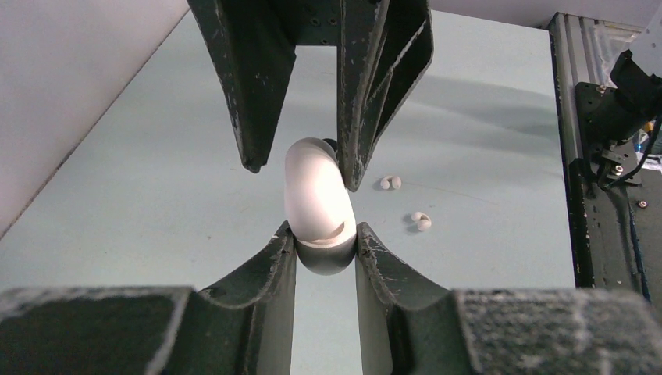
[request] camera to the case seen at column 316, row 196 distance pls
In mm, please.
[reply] 122
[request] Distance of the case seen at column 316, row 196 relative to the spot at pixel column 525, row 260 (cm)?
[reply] 39.8
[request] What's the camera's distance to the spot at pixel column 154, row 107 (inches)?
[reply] 21.0
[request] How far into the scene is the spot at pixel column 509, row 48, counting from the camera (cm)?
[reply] 62.8
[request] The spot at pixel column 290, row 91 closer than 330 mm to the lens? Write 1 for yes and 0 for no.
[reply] 0
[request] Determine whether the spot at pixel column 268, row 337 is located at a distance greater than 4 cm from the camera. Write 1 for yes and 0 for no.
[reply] 1
